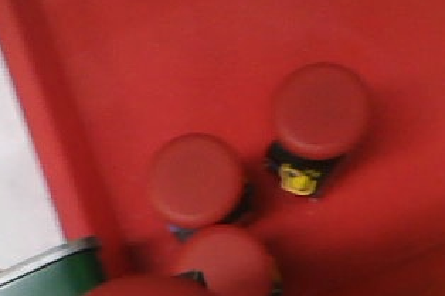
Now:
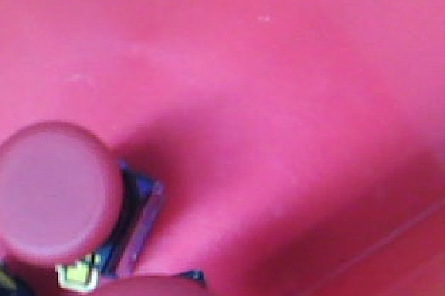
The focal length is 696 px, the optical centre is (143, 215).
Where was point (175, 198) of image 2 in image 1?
[363, 152]
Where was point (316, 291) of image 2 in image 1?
out of view
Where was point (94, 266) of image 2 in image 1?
[313, 179]
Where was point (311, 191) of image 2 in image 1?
out of view
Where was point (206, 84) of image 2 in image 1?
[403, 72]
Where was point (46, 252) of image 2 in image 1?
[309, 149]
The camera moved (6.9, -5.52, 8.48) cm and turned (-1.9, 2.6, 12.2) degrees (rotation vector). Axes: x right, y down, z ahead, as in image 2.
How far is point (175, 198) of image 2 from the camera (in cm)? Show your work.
Match in image 1: (363, 152)
Lens distortion: small
With the camera's turn undone = (363, 152) rotated by (1.9, -2.6, -12.2) degrees = (309, 88)
Disparity in x = 309 - 175 = 134 px
Pixels from centre = 309 - 143 = 166 px
Depth = (focal length × move right - pixels from centre × move ahead) / disparity = (696 × 6.9 - 166 × 8.48) / 134 = (4802.4 - 1407.68) / 134 = 3394.72 / 134 = 25.3 cm
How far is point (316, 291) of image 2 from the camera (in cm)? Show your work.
Match in image 1: out of view, so can't triangulate
Depth by eye ≈ 24.2 cm
